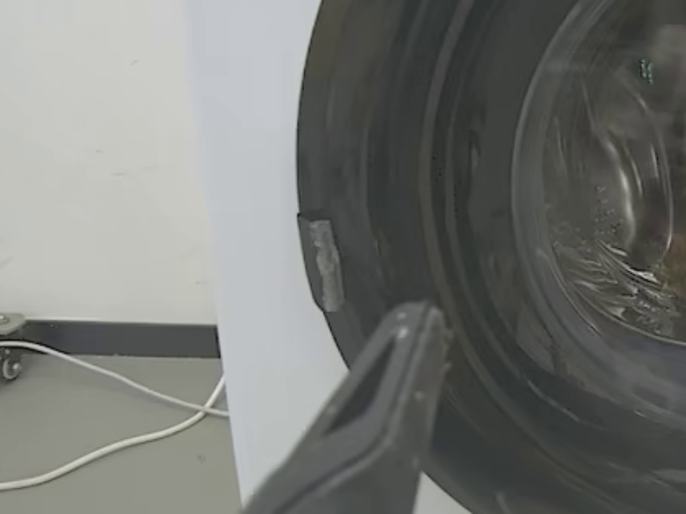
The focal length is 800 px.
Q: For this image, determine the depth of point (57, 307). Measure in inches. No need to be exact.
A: The camera is 51 in from point (57, 307).
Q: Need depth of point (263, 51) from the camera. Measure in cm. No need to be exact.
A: It's roughly 39 cm from the lens.
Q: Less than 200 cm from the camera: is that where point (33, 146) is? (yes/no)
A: yes
